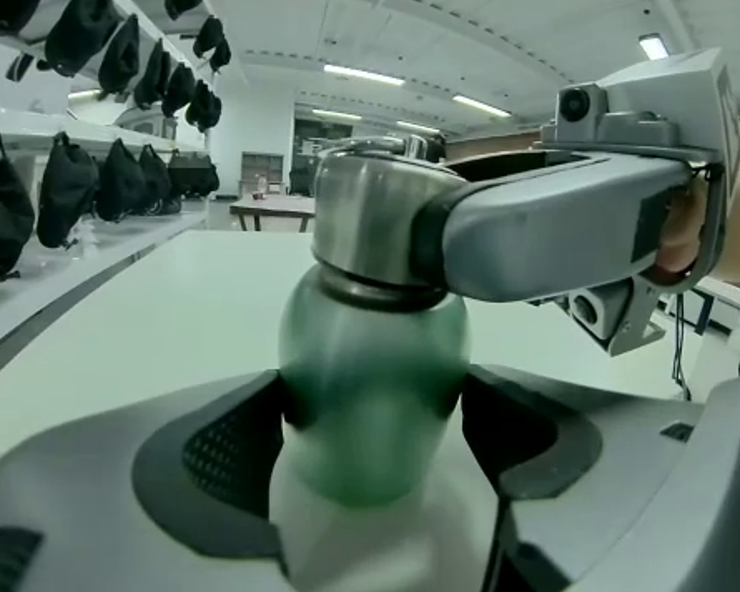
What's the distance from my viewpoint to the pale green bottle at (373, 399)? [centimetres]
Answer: 8.6 centimetres.
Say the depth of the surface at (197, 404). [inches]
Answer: 2.9 inches.
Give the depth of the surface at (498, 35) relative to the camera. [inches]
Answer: 68.0 inches.
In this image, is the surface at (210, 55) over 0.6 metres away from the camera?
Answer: Yes.
